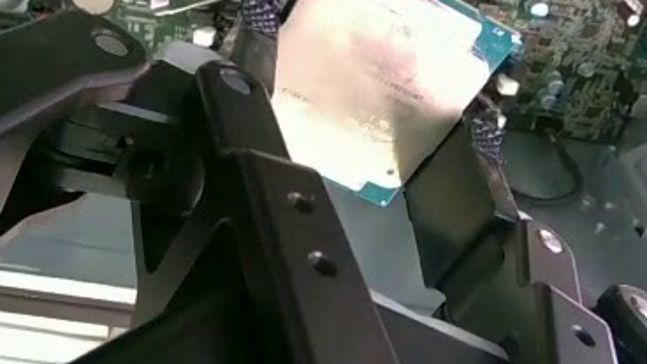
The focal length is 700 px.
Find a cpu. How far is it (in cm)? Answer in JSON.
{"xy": [382, 85], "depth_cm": 14.2}
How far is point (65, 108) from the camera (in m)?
0.10
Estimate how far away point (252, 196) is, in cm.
8.4
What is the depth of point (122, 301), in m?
0.23
